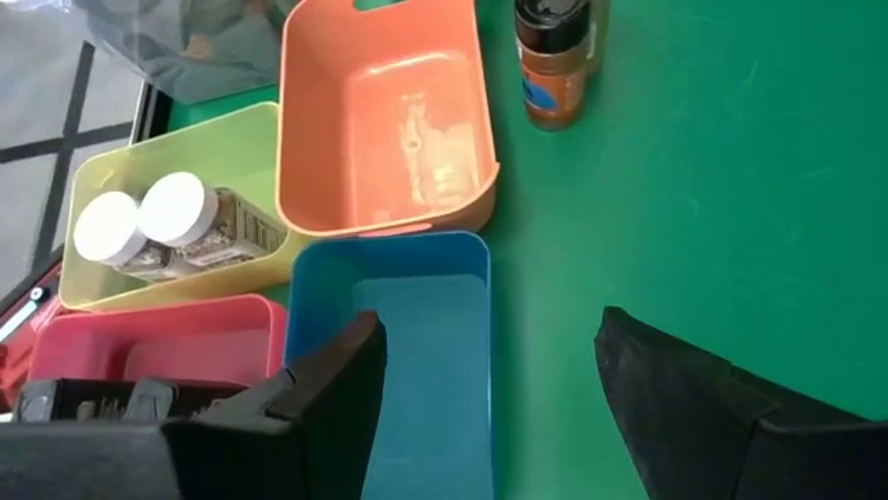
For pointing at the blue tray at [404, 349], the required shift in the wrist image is down.
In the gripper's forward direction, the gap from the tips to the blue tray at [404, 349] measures 7 inches.
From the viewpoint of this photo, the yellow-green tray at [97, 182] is 15 inches away.
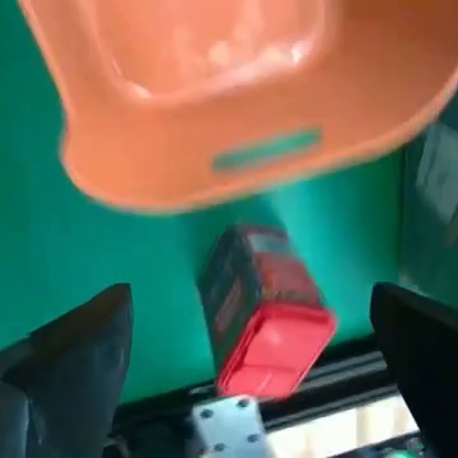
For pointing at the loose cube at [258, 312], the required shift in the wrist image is down.
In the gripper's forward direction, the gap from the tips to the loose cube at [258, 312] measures 3 inches.
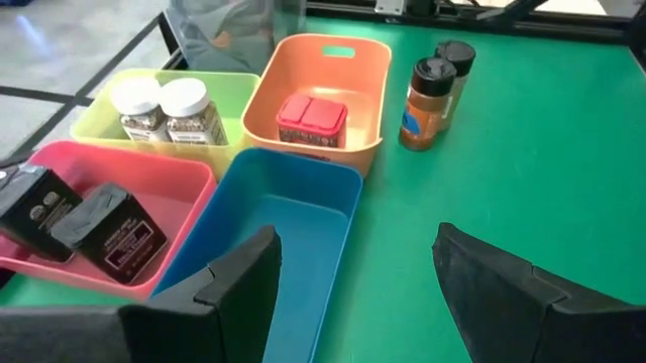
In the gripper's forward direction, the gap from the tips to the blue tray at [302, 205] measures 10 inches.
